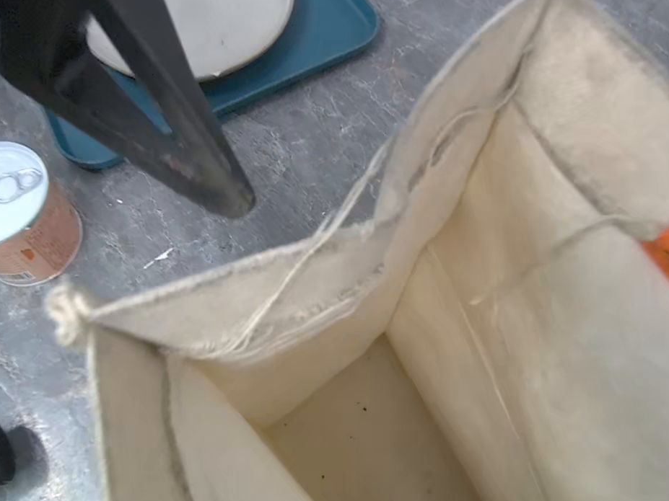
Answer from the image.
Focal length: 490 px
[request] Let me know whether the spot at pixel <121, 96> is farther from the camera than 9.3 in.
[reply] No
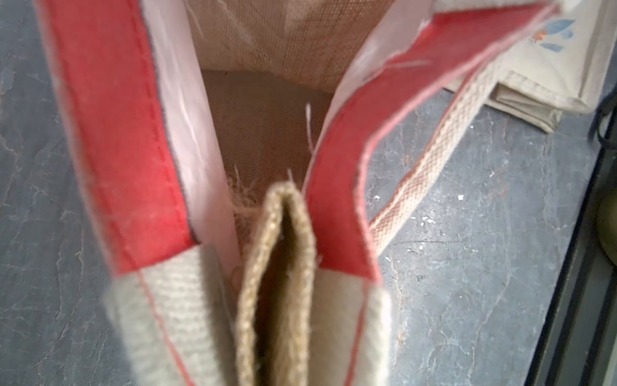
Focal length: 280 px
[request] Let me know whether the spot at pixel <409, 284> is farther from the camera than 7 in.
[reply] Yes
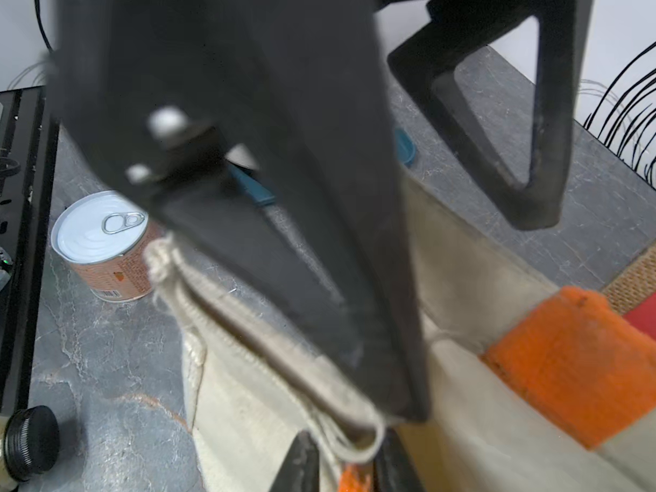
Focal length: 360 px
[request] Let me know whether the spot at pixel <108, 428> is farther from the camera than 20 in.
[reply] No
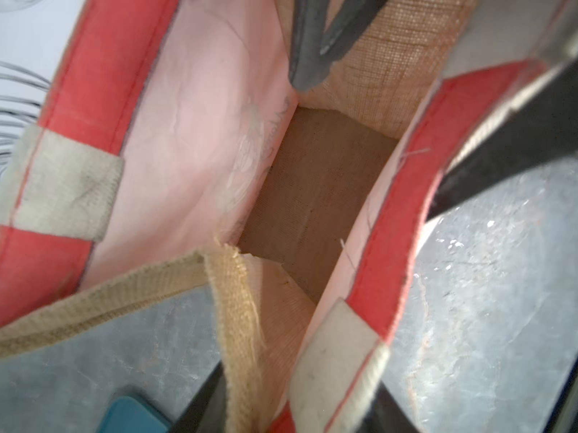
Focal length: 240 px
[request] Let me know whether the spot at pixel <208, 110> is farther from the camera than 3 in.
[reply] Yes
